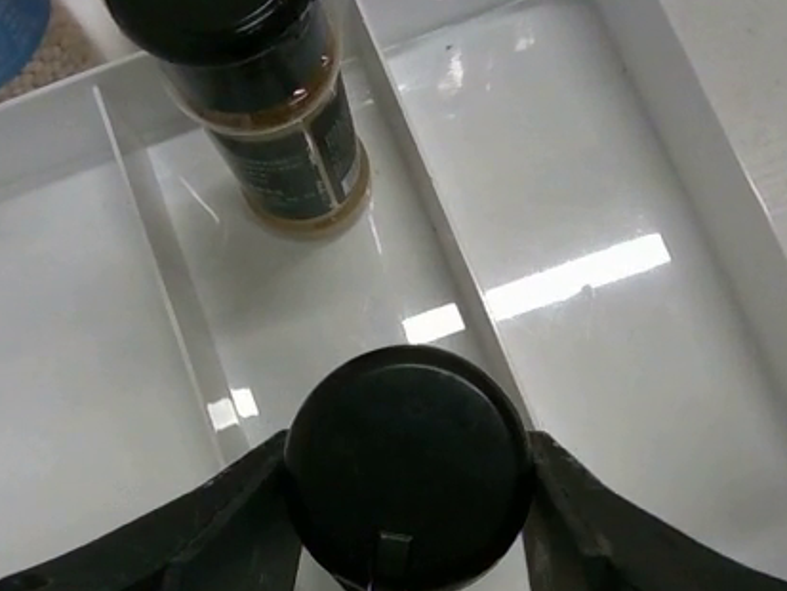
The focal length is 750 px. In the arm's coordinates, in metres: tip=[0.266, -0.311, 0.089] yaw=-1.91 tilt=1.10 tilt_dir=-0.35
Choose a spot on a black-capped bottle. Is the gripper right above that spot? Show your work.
Black-capped bottle: at (406, 471)
Going straight down, the gripper lands at: (410, 449)
Error right in the picture ≈ 0.000 m
Error up in the picture ≈ -0.006 m
Picture right, in the arm's axes = (cos(yaw), sin(yaw)) = (cos(-1.91), sin(-1.91)) = (-0.333, -0.943)
Picture up, in the arm's axes = (-sin(yaw), cos(yaw)) = (0.943, -0.333)
Move = error right * picture right + error up * picture up = 0.000 * (-0.333, -0.943) + (-0.006) * (0.943, -0.333) = (-0.006, 0.002) m
New position = tip + move = (0.266, -0.311) + (-0.006, 0.002) = (0.260, -0.309) m
Length of the move = sqrt((-0.006)^2 + 0.002^2) = 0.006 m
Lined up (within 0.02 m)? 0.006 < 0.02, so yes
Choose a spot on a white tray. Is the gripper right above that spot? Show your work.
White tray: at (601, 281)
Going straight down, the gripper lands at: (410, 449)
Error right in the picture ≈ 0.058 m
Error up in the picture ≈ 0.061 m
Picture right, in the arm's axes = (cos(yaw), sin(yaw)) = (cos(-1.91), sin(-1.91)) = (-0.333, -0.943)
Picture up, in the arm's axes = (-sin(yaw), cos(yaw)) = (0.943, -0.333)
Move = error right * picture right + error up * picture up = 0.058 * (-0.333, -0.943) + 0.061 * (0.943, -0.333) = (0.038, -0.075) m
New position = tip + move = (0.266, -0.311) + (0.038, -0.075) = (0.304, -0.386) m
Length of the move = sqrt(0.038^2 + (-0.075)^2) = 0.084 m
Lined up (within 0.02 m)? 0.084 >= 0.02, so no
